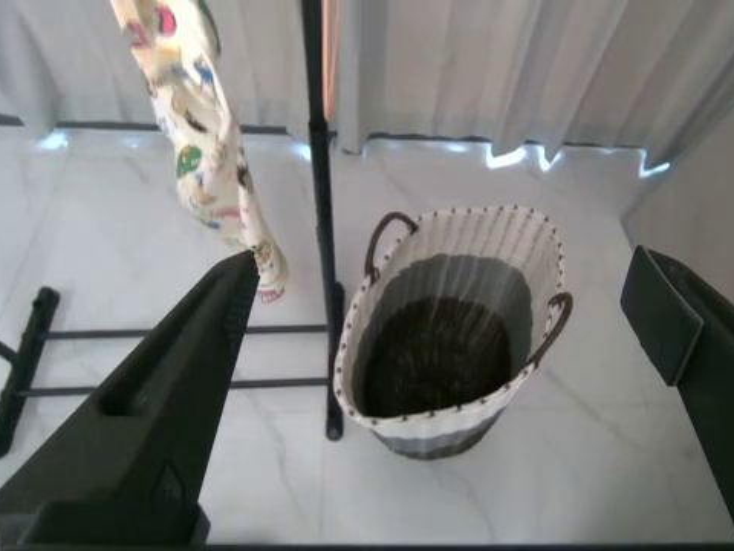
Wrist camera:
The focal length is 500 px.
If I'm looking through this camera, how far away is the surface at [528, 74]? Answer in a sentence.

From the lens, the surface at [528, 74] is about 4.5 ft away.

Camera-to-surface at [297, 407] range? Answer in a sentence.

The distance from the camera to the surface at [297, 407] is 3.8 ft.

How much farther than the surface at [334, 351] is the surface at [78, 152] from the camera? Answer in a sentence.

The depth gap between the surface at [334, 351] and the farther surface at [78, 152] is 1.2 ft.

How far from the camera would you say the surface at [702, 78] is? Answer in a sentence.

The surface at [702, 78] sits 4.6 ft from the camera.

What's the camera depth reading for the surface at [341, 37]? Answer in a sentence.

The range from the camera to the surface at [341, 37] is 4.2 ft.

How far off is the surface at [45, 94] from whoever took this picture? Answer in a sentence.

The surface at [45, 94] appears at a camera distance of 4.9 ft.

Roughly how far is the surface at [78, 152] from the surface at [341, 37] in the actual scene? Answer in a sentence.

The actual distance between the surface at [78, 152] and the surface at [341, 37] is close to 2.9 ft.

